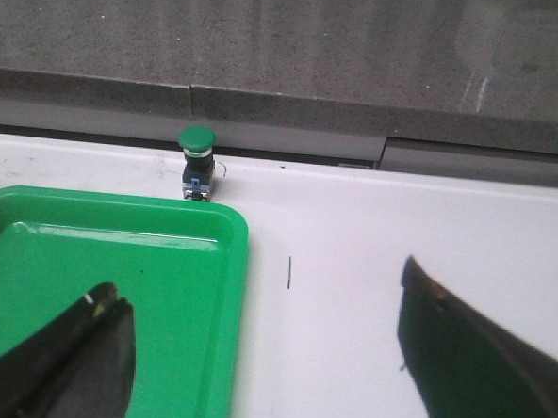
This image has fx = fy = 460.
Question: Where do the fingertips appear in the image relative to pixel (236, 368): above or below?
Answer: Above

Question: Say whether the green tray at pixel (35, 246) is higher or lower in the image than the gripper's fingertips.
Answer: Higher

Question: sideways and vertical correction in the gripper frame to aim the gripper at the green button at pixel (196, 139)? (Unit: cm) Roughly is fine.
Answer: 6 cm left, then 5 cm down

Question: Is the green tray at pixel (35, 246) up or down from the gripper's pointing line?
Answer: Down

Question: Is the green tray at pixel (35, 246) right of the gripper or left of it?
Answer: Left

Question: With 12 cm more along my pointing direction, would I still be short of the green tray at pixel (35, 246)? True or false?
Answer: True

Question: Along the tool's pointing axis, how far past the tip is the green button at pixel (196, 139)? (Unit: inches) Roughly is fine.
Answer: 14 in

